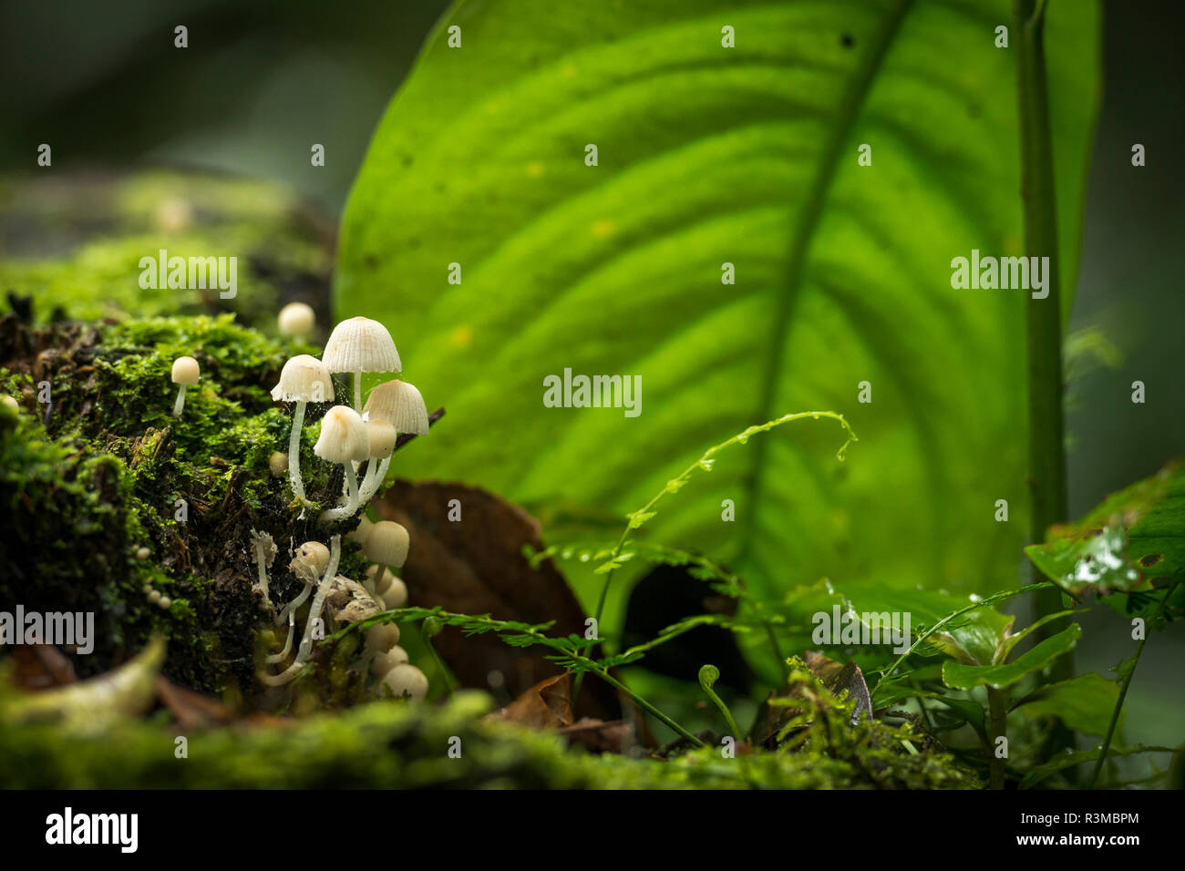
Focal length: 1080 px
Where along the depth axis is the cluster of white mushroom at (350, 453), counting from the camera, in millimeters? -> 142 mm
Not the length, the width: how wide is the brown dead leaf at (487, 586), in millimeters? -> 26 mm
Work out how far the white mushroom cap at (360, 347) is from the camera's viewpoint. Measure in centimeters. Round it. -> 15 cm
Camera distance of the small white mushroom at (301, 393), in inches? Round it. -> 6 in
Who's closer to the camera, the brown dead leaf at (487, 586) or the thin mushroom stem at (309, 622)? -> The thin mushroom stem
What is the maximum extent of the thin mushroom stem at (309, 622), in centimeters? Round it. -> 2 cm
